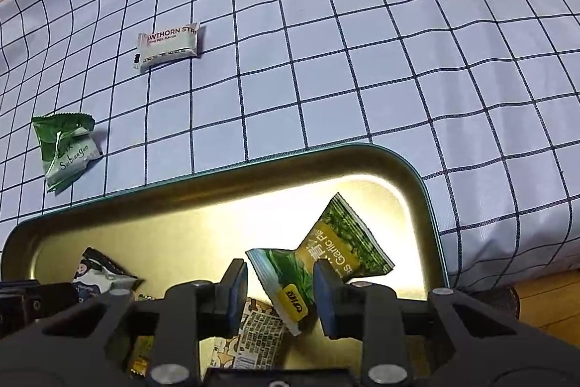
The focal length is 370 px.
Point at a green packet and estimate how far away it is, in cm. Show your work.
Pixel: (339, 237)
Opposite edges: (268, 296), (367, 227)
Size in the image = √((367 - 268)² + (296 - 227)²) = 121 px
Physical size ≈ 6.7 cm
Distance = focal length × physical size / size in the image = 370 × 6.7 / 121 = 20.5 cm
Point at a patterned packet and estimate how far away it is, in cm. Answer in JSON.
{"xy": [256, 347], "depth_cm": 19.0}
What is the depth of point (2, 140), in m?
0.350
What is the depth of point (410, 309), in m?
0.085
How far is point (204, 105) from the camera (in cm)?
27.7
